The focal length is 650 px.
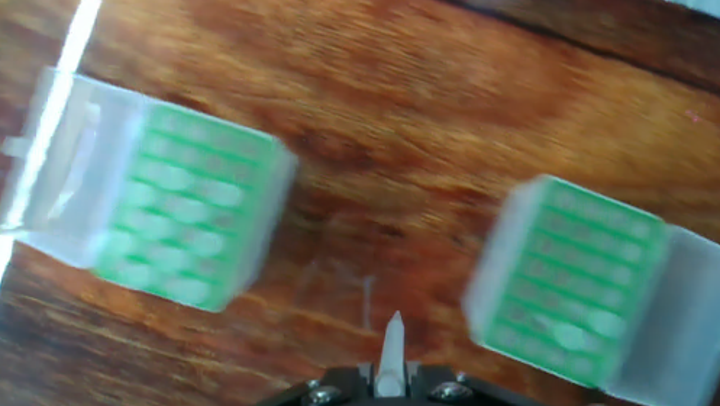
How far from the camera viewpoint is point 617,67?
0.563m

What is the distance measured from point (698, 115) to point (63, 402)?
23.86 inches

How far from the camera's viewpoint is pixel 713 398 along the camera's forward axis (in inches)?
22.03

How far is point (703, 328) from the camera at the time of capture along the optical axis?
0.496 meters

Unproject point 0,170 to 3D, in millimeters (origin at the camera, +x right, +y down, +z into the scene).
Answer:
(-309, -28, 587)

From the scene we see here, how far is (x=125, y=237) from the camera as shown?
0.443 meters

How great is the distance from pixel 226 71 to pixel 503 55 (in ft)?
0.797

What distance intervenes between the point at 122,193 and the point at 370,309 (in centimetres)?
23.2

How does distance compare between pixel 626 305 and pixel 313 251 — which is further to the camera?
pixel 313 251

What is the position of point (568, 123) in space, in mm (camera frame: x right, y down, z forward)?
(183, -69, 565)

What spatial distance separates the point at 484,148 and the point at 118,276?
0.311m

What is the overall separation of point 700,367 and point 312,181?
13.57 inches

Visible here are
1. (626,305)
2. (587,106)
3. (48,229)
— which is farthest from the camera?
(587,106)

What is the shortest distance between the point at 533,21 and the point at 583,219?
0.711 ft

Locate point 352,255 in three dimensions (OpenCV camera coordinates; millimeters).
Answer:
(-6, 46, 574)

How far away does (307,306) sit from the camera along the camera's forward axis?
0.575m

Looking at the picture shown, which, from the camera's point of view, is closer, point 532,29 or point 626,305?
point 626,305

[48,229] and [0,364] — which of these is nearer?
[48,229]

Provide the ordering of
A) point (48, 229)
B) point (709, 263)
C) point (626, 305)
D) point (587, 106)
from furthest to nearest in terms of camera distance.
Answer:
point (587, 106), point (48, 229), point (709, 263), point (626, 305)

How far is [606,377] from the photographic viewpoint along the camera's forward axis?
431mm

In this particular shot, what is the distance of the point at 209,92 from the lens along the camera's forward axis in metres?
0.579

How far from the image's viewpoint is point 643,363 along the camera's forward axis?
0.523 metres

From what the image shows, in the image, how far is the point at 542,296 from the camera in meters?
0.435
